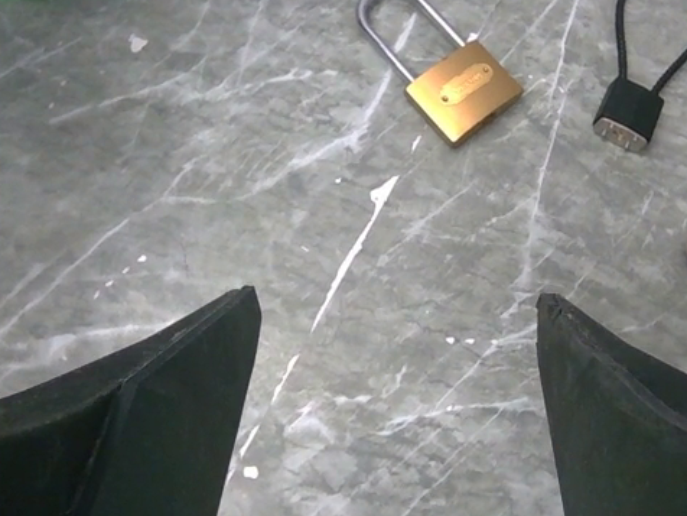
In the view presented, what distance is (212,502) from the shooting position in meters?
0.123

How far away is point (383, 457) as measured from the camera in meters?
0.325

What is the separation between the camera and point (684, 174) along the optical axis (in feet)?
1.168

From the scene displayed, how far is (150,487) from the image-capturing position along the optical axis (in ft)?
0.319

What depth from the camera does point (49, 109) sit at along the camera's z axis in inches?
15.07

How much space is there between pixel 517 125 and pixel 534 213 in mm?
57

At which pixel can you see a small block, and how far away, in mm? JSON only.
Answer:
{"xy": [629, 109], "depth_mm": 349}

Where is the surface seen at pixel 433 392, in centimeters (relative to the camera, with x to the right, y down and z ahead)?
(4.9, 7.1, 33.2)

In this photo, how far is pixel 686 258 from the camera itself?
0.343 m

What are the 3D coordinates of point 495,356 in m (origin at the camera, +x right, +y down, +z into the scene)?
(0.083, 0.053, 0.335)

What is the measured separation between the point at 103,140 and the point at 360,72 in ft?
0.509

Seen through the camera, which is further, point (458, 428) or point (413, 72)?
point (413, 72)

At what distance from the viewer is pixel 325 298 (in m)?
0.348

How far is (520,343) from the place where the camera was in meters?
0.336

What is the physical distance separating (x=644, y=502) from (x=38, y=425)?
0.072 m

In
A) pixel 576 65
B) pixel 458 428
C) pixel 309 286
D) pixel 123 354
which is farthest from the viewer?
pixel 576 65

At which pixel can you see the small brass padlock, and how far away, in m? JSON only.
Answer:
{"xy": [459, 91], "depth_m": 0.358}

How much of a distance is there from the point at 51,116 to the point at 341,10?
18.4 cm

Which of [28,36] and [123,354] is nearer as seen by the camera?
[123,354]
